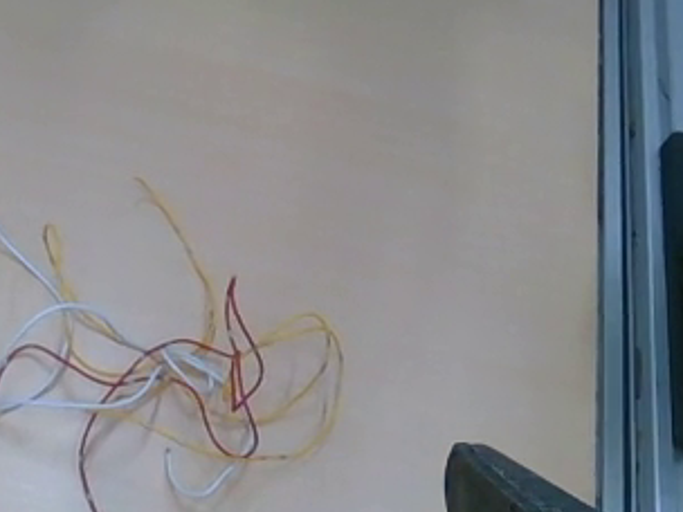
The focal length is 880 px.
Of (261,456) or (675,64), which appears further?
(675,64)

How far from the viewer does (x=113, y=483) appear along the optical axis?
0.35 metres

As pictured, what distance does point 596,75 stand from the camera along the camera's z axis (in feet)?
1.84

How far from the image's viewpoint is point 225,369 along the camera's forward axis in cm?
38.8

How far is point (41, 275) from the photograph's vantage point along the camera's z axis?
0.39m

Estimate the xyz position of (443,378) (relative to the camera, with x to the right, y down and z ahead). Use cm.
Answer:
(4.7, 5.8, 41.6)

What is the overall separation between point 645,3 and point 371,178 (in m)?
0.25

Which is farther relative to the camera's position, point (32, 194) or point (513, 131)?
point (513, 131)

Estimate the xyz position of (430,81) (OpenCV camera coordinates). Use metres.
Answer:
(0.048, -0.096, 0.519)

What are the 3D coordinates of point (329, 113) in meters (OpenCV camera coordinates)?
(-0.008, -0.075, 0.486)

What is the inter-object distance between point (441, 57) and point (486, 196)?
9.8cm

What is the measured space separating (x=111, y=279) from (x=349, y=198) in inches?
5.15

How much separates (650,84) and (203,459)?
365mm

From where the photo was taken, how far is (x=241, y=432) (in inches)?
14.71

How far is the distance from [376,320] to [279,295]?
4.8 cm

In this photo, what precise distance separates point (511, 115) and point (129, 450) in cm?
29.3

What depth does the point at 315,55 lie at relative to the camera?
507 mm

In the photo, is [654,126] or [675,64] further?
[675,64]

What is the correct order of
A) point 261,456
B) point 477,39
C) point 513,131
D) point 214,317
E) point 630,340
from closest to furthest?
point 261,456
point 214,317
point 630,340
point 513,131
point 477,39

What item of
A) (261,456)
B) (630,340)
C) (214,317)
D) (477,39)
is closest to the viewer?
(261,456)

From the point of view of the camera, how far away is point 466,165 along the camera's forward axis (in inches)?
19.34

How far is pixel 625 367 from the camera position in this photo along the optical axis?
1.490ft

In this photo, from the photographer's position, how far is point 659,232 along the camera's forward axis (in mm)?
495
